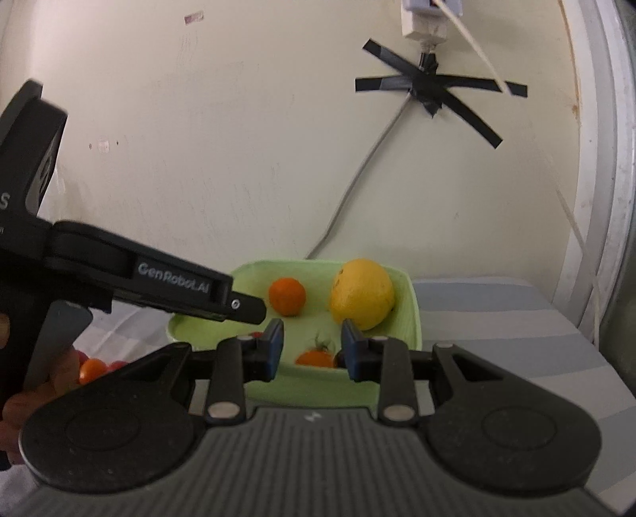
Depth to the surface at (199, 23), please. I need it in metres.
roughly 0.296 m
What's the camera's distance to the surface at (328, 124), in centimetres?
roughly 33.2 cm
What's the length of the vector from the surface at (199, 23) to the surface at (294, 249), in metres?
roughly 0.361 m
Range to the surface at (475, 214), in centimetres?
roughly 34.1 cm
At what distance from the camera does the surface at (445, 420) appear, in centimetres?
roughly 5.0 cm
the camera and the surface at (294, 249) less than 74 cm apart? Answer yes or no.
yes
